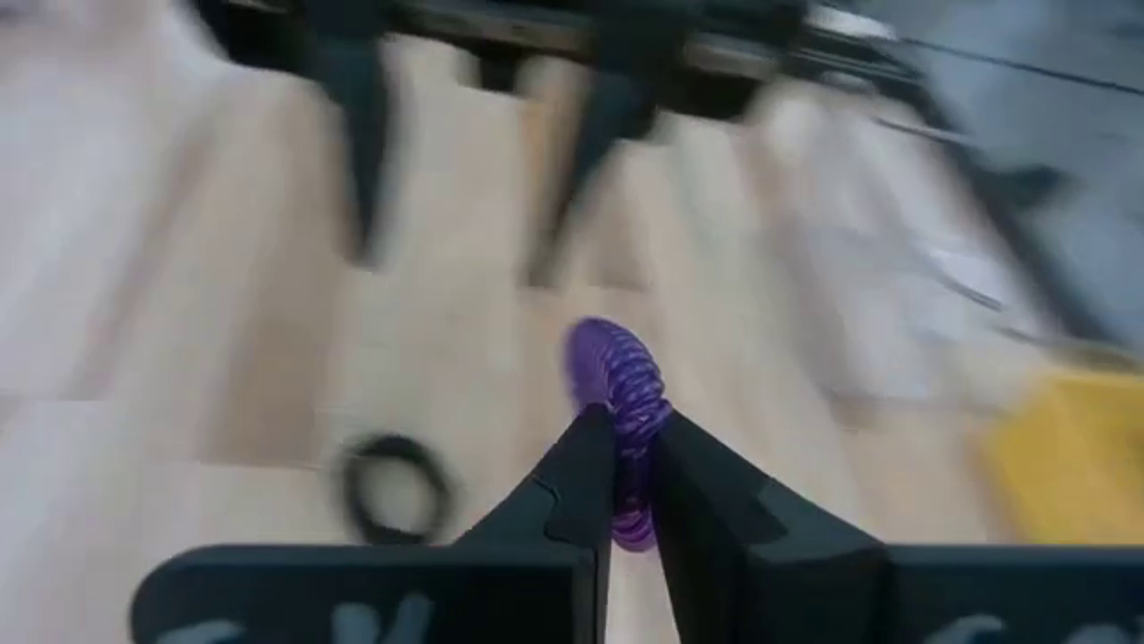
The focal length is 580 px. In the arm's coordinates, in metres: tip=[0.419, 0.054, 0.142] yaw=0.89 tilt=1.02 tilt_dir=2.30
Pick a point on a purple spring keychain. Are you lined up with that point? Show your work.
Purple spring keychain: at (617, 398)
Spot straight below the gripper: (629, 424)
Gap right in the image ≈ -0.004 m
Gap up in the image ≈ 0.000 m
Image right, in the arm's axes = (cos(yaw), sin(yaw)) = (cos(0.89), sin(0.89)) = (0.629, 0.777)
Image up, in the arm's axes = (-sin(yaw), cos(yaw)) = (-0.777, 0.629)
Move = gap right · image right + gap up · image up = -0.004 · (0.629, 0.777) + 0.000 · (-0.777, 0.629) = (-0.003, -0.003) m
New position = tip + move = (0.419, 0.054) + (-0.003, -0.003) = (0.416, 0.051) m
Distance to move = √((-0.003)² + (-0.003)²) = 0.004 m
Lined up (within 0.02 m)? 0.004 < 0.02, so yes
